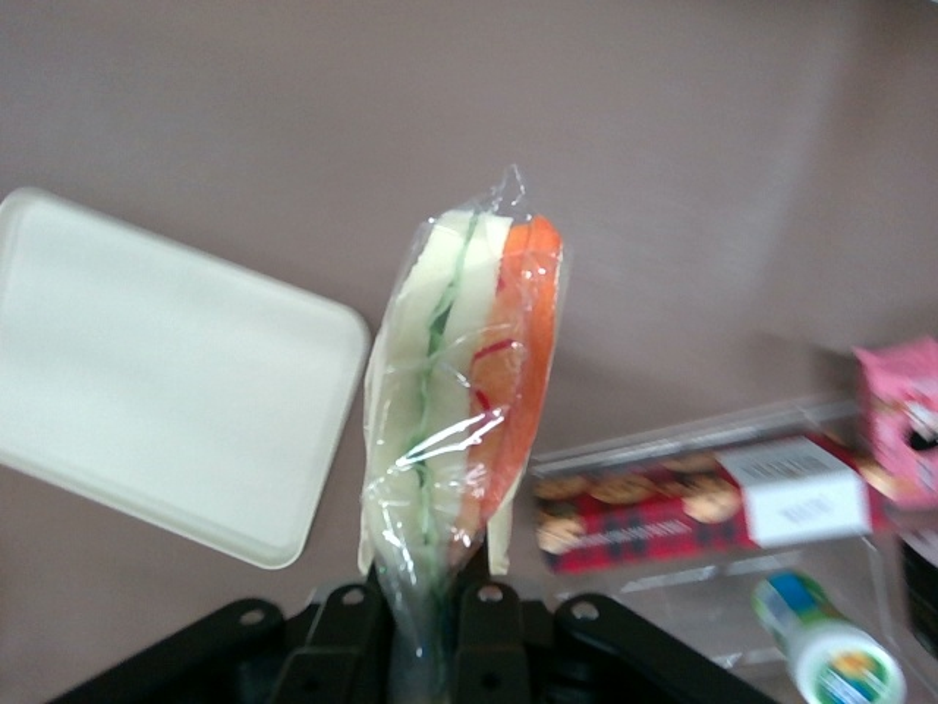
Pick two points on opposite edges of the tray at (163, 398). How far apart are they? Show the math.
Real size: about 27.4 cm
Opposite edges: (103, 504), (199, 251)
Size in pixels = sqrt((199 - 103)^2 + (504 - 251)^2) = 271 px
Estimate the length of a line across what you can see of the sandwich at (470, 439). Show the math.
Real size: about 4.4 cm
Opposite edges: (365, 416), (529, 452)
Size in pixels = sqrt((529 - 365)^2 + (452 - 416)^2) = 168 px
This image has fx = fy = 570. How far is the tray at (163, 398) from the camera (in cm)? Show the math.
Distance = focal length * real size / size in pixels = 570 * 27.4 / 271 = 57.6 cm
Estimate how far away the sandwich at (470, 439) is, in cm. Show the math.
Distance = focal length * real size / size in pixels = 570 * 4.4 / 168 = 14.9 cm
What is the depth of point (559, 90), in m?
0.48
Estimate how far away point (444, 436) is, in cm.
13.7
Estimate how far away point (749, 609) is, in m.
0.49
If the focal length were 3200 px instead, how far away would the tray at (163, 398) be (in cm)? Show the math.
Distance = focal length * real size / size in pixels = 3200 * 27.4 / 271 = 323.5 cm
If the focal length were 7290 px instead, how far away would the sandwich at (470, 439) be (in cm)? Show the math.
Distance = focal length * real size / size in pixels = 7290 * 4.4 / 168 = 190.9 cm
